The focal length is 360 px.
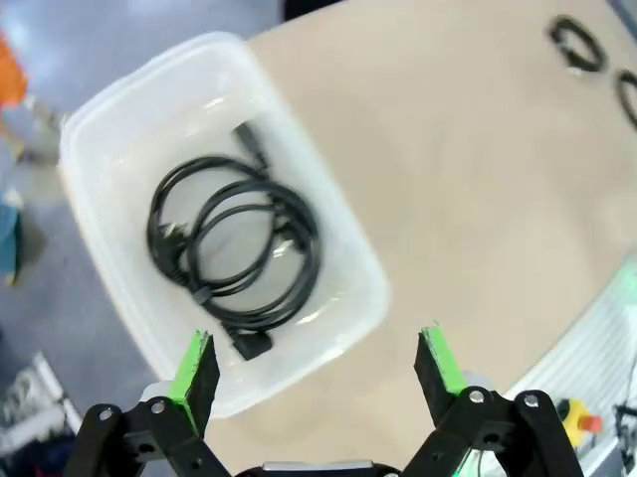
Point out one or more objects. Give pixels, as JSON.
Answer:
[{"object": "clear plastic bin", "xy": [358, 309]}]

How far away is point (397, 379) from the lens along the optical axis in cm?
41.2

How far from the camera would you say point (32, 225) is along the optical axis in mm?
1190

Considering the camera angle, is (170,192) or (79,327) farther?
(79,327)

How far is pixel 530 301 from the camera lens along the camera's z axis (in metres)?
0.438

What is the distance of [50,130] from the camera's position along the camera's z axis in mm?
1228

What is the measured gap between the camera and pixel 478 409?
91 mm

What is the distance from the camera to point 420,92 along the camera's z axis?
44.7 cm

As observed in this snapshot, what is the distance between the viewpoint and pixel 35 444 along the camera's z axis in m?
0.981

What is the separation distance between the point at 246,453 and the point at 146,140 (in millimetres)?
396

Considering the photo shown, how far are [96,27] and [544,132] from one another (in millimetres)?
1908

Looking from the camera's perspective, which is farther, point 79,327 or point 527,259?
point 79,327

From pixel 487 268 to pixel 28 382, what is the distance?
162.1 centimetres

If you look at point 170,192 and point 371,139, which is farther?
point 371,139

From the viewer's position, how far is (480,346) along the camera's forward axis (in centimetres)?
42.6

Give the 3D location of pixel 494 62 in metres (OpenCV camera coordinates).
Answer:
(0.275, -0.287, 0.465)

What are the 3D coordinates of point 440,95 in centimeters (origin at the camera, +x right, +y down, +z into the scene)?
(16.9, -20.7, 44.9)

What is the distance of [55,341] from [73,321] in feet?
0.451
